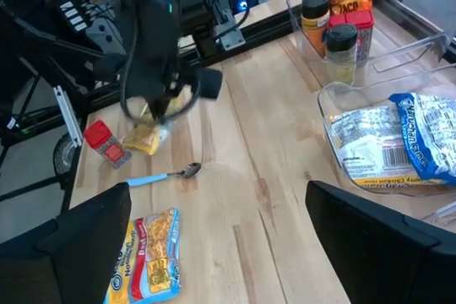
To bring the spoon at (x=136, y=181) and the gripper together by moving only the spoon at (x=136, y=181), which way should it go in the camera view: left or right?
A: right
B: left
A
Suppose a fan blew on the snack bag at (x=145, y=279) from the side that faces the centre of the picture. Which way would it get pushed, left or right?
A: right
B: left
B
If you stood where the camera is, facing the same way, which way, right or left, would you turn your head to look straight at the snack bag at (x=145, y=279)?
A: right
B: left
B
